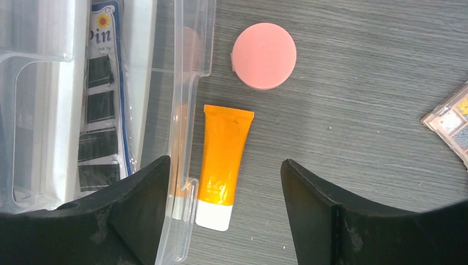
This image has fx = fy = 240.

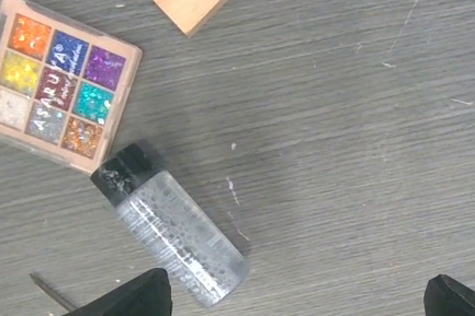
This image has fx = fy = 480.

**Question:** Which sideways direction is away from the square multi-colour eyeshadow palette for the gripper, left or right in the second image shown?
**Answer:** right

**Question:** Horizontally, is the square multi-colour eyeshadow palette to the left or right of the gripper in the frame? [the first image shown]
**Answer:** right

